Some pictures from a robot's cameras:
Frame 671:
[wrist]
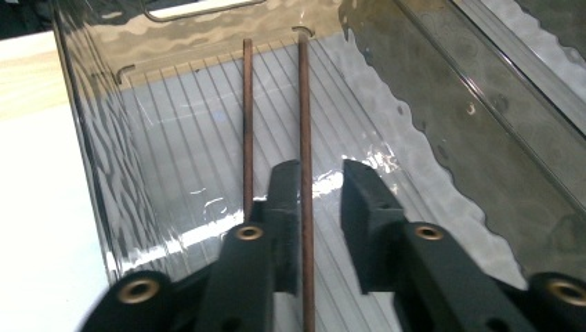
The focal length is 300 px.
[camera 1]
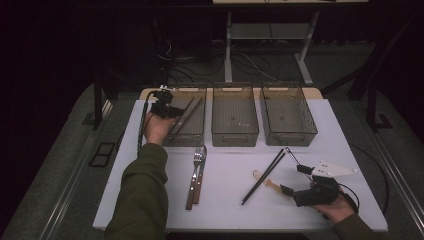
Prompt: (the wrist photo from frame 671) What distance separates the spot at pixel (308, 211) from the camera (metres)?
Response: 0.174

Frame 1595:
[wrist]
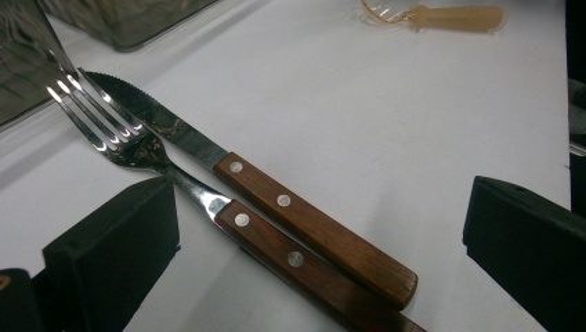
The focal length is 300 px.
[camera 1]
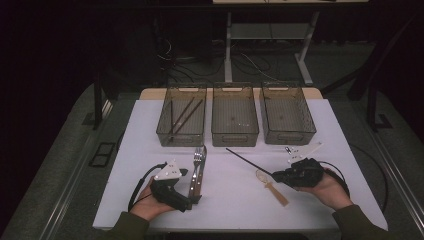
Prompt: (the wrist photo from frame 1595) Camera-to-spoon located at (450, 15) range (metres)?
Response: 0.251

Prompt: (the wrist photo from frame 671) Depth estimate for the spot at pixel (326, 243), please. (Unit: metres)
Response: 0.168

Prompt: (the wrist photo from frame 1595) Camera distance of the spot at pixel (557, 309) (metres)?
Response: 0.064

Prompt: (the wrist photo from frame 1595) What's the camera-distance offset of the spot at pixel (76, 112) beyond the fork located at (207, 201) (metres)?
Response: 0.026

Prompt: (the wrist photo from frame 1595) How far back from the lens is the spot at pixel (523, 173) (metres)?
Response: 0.165

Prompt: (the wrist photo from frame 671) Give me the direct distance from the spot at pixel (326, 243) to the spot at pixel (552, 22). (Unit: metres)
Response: 0.288

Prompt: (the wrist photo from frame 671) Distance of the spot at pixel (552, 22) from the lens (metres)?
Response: 0.264

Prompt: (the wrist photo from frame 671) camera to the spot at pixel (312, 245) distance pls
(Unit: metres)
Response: 0.167

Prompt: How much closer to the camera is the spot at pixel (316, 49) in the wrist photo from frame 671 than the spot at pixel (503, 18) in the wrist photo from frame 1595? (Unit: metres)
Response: 0.043

